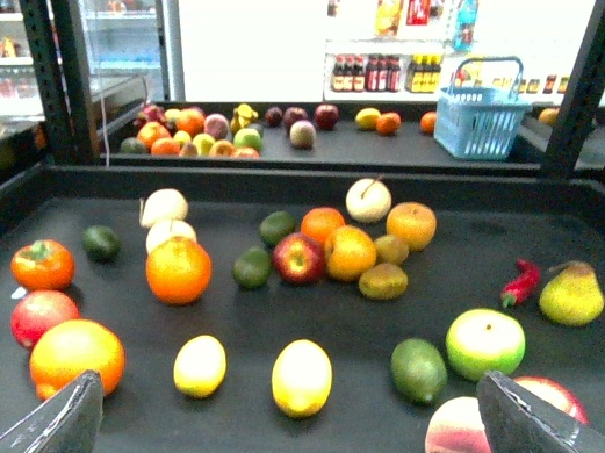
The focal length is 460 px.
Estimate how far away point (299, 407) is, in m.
0.486
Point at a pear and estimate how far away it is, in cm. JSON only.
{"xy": [571, 299], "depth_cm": 62.8}
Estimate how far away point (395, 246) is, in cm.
77.5
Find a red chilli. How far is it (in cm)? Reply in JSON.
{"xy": [518, 290], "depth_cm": 68.2}
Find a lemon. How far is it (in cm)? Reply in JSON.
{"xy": [200, 362], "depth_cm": 52.4}
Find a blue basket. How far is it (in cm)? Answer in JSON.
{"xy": [479, 119], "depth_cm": 132.7}
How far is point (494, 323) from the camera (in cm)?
54.2
